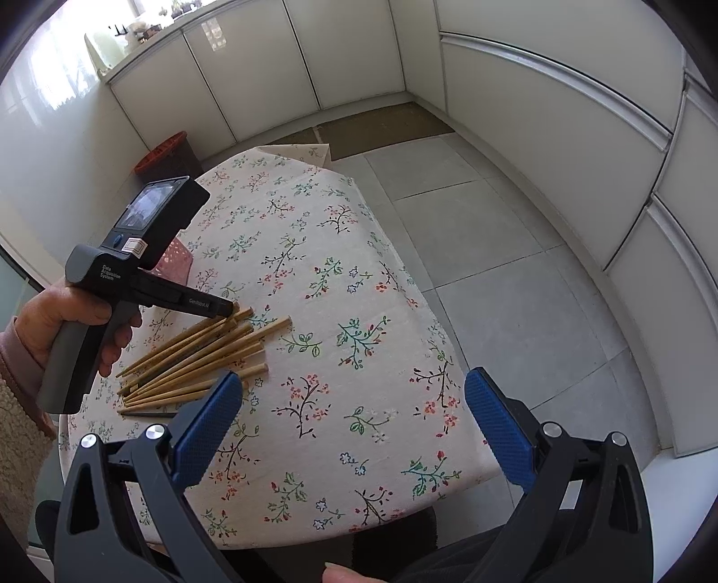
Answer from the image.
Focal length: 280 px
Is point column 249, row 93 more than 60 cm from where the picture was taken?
yes
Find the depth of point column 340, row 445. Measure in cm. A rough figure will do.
20 cm
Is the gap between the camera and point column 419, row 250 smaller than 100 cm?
yes
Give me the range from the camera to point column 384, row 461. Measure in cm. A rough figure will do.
18 cm
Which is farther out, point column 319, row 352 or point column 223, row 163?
point column 223, row 163
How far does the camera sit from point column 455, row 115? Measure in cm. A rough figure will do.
73 cm
